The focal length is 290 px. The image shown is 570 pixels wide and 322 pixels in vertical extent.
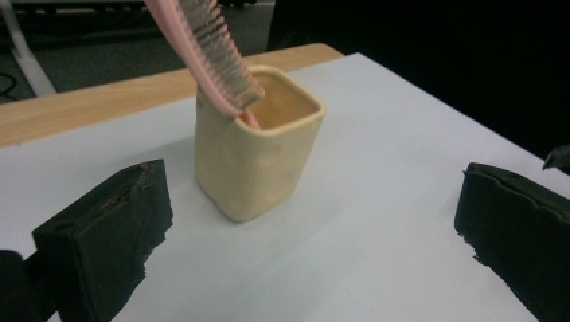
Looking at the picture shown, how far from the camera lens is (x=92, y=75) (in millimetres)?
1347

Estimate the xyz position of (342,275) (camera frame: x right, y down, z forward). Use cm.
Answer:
(5.1, 10.1, 25.3)

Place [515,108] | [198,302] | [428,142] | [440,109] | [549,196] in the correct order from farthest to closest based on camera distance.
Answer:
[515,108]
[440,109]
[428,142]
[198,302]
[549,196]

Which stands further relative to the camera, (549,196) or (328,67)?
(328,67)

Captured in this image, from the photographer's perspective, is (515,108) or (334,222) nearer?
(334,222)

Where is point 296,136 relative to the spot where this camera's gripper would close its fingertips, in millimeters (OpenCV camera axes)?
(-1, -25, 103)

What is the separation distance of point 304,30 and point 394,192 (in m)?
1.36

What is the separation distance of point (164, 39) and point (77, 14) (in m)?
0.49

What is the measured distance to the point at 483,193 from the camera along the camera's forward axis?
76 millimetres

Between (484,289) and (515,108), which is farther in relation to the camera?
(515,108)

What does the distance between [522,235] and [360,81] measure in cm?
51.2

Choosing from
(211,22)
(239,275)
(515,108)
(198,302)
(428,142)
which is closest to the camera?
(211,22)

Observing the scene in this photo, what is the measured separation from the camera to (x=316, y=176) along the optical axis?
0.33 metres

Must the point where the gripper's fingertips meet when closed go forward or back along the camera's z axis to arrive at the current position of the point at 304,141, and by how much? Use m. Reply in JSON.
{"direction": "forward", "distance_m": 0.117}

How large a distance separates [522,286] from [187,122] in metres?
0.34

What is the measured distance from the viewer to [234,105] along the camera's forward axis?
0.18 metres

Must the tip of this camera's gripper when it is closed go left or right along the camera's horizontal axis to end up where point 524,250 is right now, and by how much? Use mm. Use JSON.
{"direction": "right", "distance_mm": 44}

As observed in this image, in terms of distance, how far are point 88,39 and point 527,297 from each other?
1.97 m

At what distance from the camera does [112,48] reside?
1537 millimetres

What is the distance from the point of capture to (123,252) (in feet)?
0.22

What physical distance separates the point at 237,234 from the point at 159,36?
72.47 inches

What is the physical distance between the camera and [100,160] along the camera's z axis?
27.8 centimetres

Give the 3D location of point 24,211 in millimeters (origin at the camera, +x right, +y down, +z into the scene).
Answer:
(-203, 40, 226)

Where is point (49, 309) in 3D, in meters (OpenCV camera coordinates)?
(-0.046, 0.029, 0.056)

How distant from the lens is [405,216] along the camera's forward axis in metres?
0.32

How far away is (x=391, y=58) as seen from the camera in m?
1.14

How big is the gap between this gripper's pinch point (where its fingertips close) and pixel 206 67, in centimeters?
8.4
